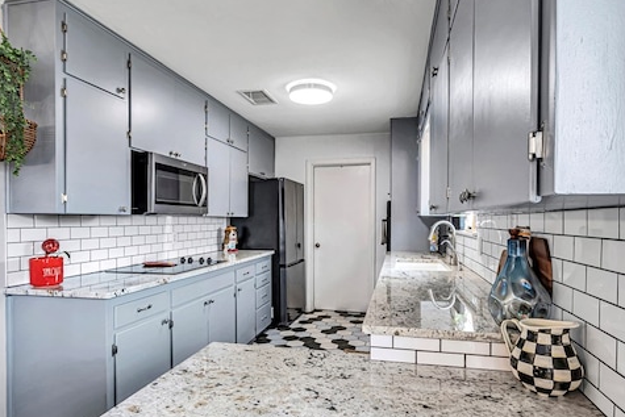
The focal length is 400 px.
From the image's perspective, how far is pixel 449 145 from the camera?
4.56 ft

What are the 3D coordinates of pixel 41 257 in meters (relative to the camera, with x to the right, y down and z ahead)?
(-1.49, 0.27, 2.22)

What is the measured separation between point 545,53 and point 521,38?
9 centimetres

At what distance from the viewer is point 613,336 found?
2.53 ft

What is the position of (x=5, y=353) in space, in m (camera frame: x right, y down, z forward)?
(-1.56, 0.74, 2.05)

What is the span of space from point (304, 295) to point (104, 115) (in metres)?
3.31

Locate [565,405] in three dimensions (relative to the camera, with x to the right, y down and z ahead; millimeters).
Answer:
(543, 424, 830)

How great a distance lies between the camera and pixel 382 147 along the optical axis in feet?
16.3

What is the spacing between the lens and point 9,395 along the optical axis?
6.73 feet

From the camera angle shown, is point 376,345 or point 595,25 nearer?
point 595,25

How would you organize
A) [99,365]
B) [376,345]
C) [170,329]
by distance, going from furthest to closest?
[170,329]
[99,365]
[376,345]

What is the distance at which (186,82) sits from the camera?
10.5 ft

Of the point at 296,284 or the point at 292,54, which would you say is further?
the point at 296,284

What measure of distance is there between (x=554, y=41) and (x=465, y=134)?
0.60m

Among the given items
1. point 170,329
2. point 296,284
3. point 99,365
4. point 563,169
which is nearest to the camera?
point 563,169

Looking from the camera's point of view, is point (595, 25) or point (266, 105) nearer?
point (595, 25)

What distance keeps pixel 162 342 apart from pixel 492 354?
195 cm

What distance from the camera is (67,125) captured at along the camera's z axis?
211cm

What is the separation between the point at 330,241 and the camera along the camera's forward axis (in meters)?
5.15

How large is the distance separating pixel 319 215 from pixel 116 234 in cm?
275

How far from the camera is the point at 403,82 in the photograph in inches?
126

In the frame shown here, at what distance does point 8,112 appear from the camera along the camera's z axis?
1795 mm

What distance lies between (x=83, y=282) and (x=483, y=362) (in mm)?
2139
